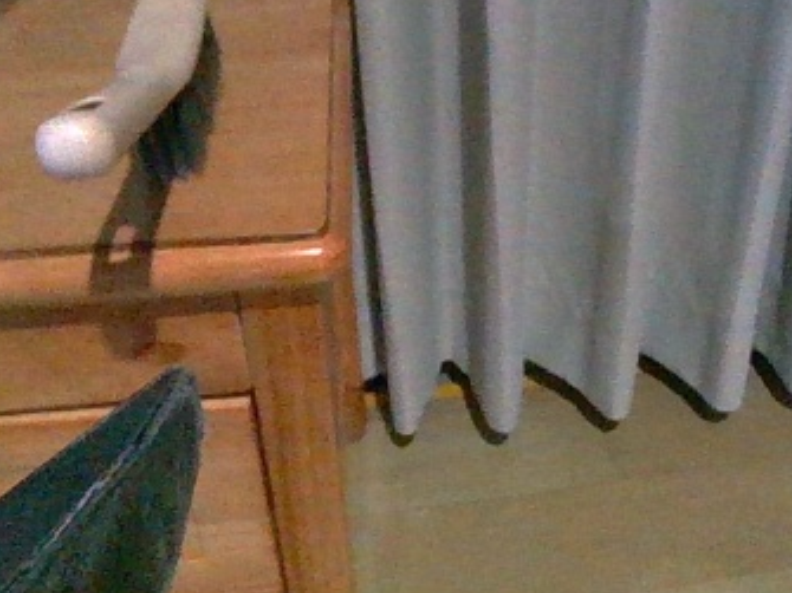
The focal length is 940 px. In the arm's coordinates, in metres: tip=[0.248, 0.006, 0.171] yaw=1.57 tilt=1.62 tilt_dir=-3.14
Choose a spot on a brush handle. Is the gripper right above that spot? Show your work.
Brush handle: at (81, 142)
Spot straight below the gripper: below the image
Offset right in the image ≈ -0.177 m
Offset up in the image ≈ 0.260 m
Image right, in the arm's axes = (cos(yaw), sin(yaw)) = (cos(1.57), sin(1.57)) = (0.001, 1.000)
Image up, in the arm's axes = (-sin(yaw), cos(yaw)) = (-1.000, 0.001)
Move = offset right × image right + offset up × image up = -0.177 × (0.001, 1.000) + 0.260 × (-1.000, 0.001) = (-0.260, -0.177) m
New position = tip + move = (0.248, 0.006) + (-0.260, -0.177) = (-0.012, -0.171) m
Distance to move = √((-0.260)² + (-0.177)²) = 0.315 m
Lined up (within 0.02 m)? 0.315 ≥ 0.02, so no
